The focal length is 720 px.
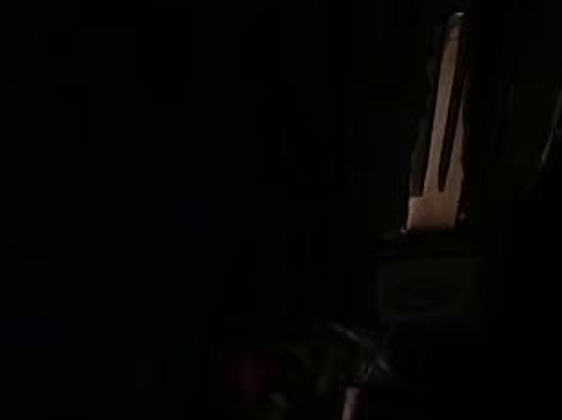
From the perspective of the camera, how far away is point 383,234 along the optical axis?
0.322ft

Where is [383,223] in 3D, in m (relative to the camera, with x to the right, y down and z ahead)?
(0.014, 0.002, 0.096)

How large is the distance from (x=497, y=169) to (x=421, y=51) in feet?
0.054

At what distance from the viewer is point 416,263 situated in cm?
9.8

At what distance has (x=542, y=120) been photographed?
8.3cm

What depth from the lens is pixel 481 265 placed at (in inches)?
3.82

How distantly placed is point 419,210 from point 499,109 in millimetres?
17

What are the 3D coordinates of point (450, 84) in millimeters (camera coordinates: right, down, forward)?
(20, -15, 84)

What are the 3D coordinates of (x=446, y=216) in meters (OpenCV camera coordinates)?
(0.021, 0.001, 0.091)

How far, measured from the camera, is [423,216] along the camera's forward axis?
9.3 cm

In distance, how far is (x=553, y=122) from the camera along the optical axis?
0.272 ft

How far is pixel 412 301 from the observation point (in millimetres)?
103

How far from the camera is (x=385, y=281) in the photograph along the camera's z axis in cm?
10.2

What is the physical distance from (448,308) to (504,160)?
2.7cm

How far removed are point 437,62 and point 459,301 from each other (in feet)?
0.113

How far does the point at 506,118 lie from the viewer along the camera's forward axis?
0.083 m
